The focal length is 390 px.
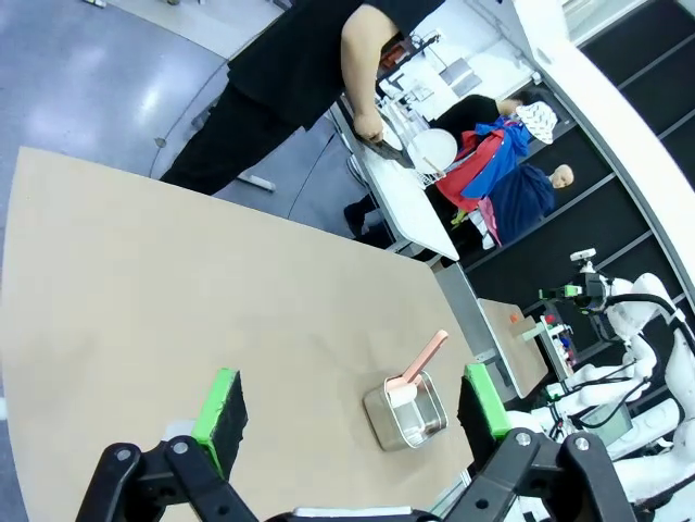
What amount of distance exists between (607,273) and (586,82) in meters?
2.311

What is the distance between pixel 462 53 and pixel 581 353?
4.181m

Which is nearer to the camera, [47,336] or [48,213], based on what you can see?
[47,336]

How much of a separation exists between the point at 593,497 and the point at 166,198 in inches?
22.92

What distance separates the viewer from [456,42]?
4658 millimetres

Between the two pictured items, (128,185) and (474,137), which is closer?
(128,185)

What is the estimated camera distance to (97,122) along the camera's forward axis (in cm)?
160.8

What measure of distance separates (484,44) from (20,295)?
5.786 m

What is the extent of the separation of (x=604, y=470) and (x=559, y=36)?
18.030 feet

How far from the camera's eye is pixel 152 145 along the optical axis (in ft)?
6.122

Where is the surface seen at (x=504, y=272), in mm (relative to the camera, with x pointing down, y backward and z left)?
(63, -4542, -1918)

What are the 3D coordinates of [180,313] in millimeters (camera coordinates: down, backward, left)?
(57, -452, 203)

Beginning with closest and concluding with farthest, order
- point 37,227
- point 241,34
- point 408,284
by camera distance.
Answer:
1. point 37,227
2. point 408,284
3. point 241,34

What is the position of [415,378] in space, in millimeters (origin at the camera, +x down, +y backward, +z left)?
(204, -696, -126)

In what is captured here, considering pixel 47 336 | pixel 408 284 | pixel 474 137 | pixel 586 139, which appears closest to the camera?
pixel 47 336

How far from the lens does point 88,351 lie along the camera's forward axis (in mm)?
331

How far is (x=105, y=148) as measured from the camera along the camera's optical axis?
62.66 inches

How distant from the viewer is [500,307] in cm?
230.8

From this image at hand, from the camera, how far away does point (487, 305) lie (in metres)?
2.114

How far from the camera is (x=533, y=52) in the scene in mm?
4072

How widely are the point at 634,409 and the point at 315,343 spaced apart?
4257 mm

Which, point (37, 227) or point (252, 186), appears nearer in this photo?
point (37, 227)

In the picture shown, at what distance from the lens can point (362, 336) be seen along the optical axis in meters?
0.742
